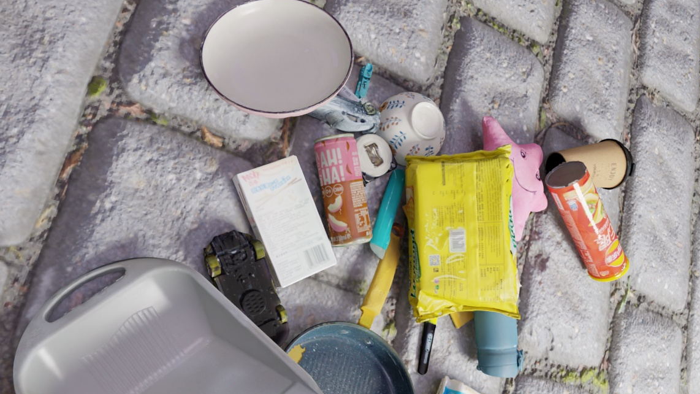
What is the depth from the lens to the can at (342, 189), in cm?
75.9
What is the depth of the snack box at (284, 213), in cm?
73.6
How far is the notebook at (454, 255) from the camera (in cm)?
88.0
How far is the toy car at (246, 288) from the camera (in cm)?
68.9
